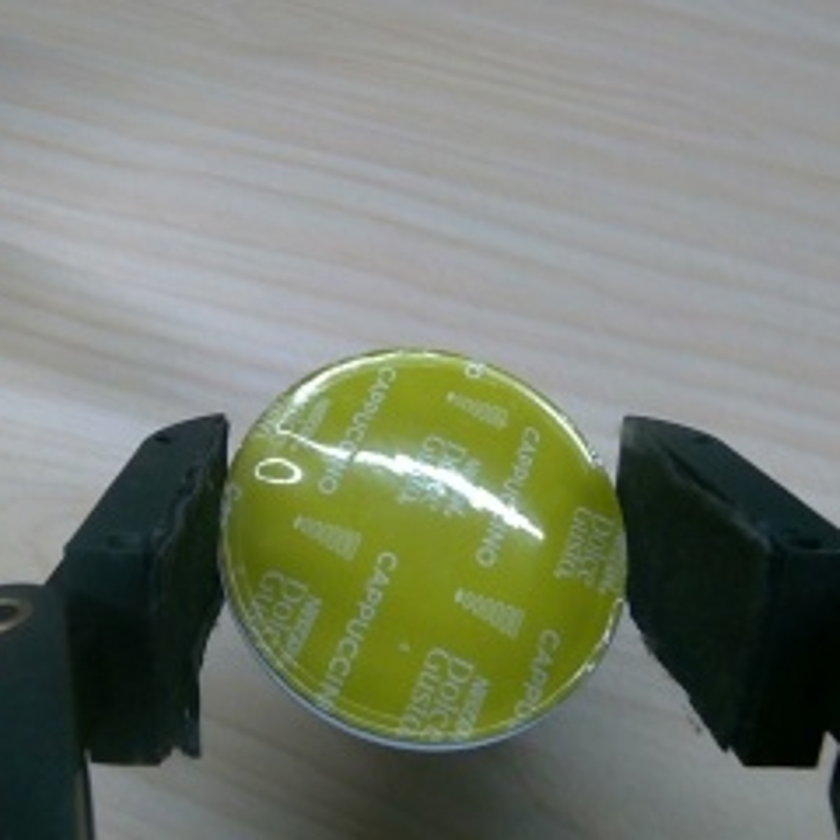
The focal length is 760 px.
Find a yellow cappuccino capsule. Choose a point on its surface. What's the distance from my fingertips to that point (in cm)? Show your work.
Where the fingertips would meet: at (415, 463), depth ≈ 11.2 cm
Yellow cappuccino capsule: at (421, 561), depth ≈ 8.0 cm
Forward = object depth - fingertip depth = 8.0 - 11.2 = -3.2 cm
Right of the fingertips ≈ -0.2 cm
Down from the fingertips ≈ 0.8 cm
Total distance = √(forward² + right² + down²) = √((-3.2)² + (-0.2)² + 0.8²) = 3.3 cm
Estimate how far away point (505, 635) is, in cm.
7.9
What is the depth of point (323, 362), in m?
0.17
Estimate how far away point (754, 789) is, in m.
0.13
